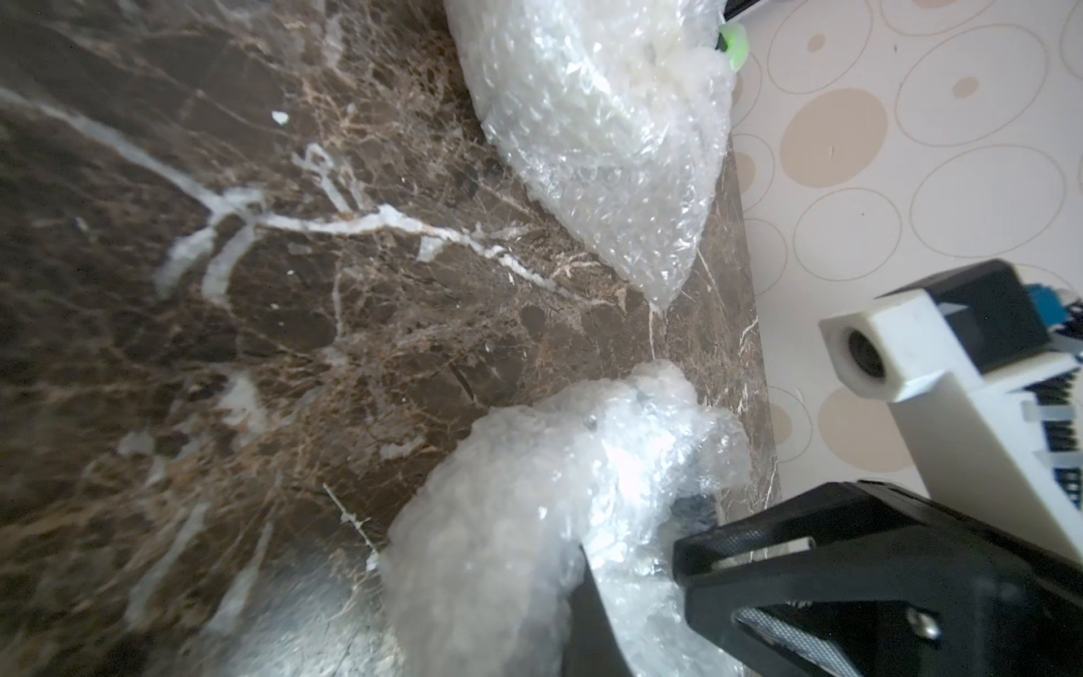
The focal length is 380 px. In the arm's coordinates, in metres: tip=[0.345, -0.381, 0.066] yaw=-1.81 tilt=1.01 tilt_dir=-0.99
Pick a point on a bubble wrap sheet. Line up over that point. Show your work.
Bubble wrap sheet: at (599, 83)
Going straight down, the gripper lands at: (423, 517)
Gap right in the picture ≈ 0.013 m
Gap up in the picture ≈ 0.128 m
Picture right, in the arm's axes = (cos(yaw), sin(yaw)) = (cos(-1.81), sin(-1.81)) = (-0.237, -0.972)
Picture up, in the arm's axes = (-sin(yaw), cos(yaw)) = (0.972, -0.237)
Move = gap right × picture right + gap up × picture up = 0.013 × (-0.237, -0.972) + 0.128 × (0.972, -0.237) = (0.121, -0.043) m
Target = tip + move = (0.345, -0.381) + (0.121, -0.043) = (0.466, -0.424) m
Distance to move = √(0.121² + (-0.043)²) = 0.128 m
Lined up before moving (within 0.02 m)? 0.128 ≥ 0.02, so no
